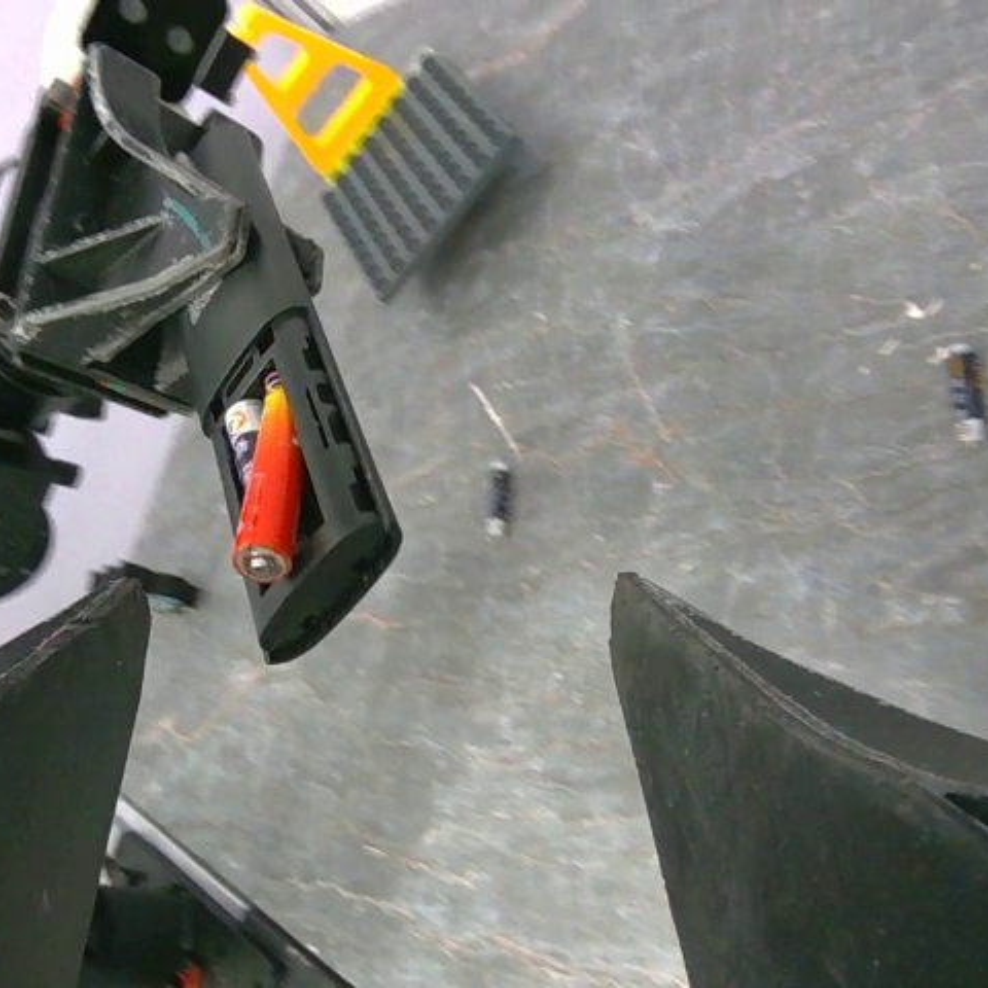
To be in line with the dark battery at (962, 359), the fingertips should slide 22.5 centimeters to the right.
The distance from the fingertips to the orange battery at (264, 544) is 2.1 centimeters.
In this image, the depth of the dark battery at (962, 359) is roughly 34.1 centimeters.
